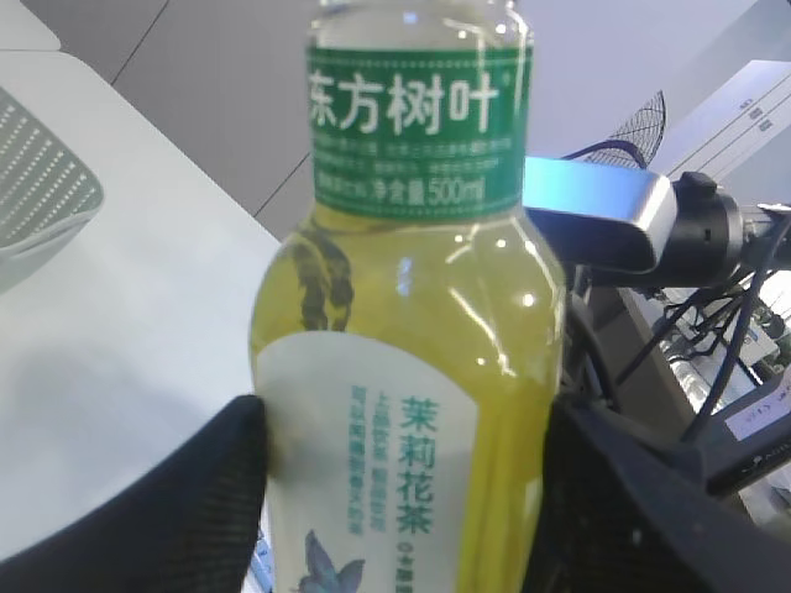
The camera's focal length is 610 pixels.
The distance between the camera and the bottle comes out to 89 millimetres.
